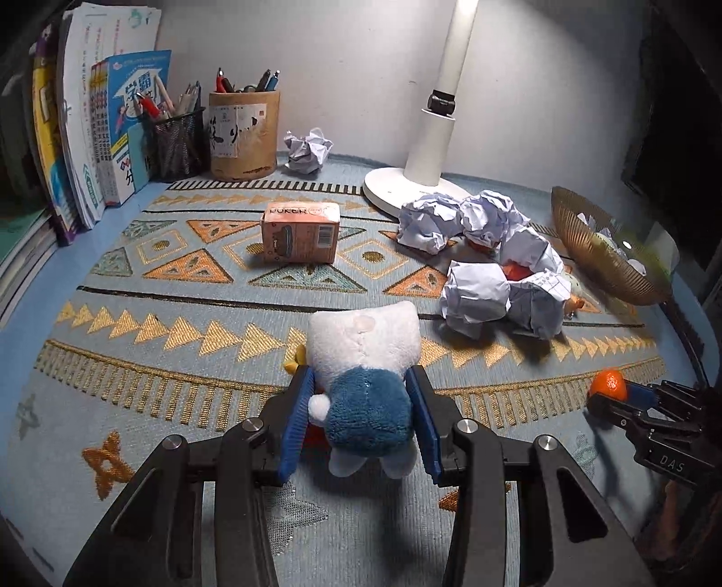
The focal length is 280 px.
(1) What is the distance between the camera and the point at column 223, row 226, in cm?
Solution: around 24.2 cm
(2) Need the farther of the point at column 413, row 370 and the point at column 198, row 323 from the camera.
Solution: the point at column 198, row 323
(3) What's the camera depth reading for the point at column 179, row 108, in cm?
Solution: around 24.3 cm
